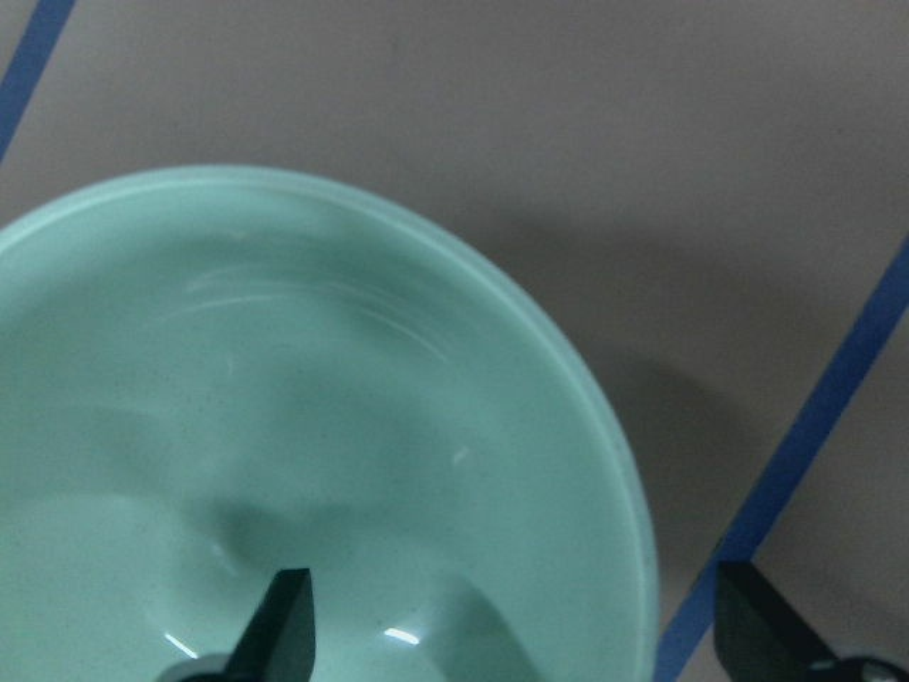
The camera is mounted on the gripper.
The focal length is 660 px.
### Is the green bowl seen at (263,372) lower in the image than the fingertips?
No.

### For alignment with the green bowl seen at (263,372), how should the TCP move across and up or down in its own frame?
Go 0.062 m to the left and 0.049 m up.

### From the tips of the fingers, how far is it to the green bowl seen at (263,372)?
Looks like 0.080 m.

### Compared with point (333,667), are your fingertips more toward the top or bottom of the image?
The fingertips are closer to the top edge than point (333,667).

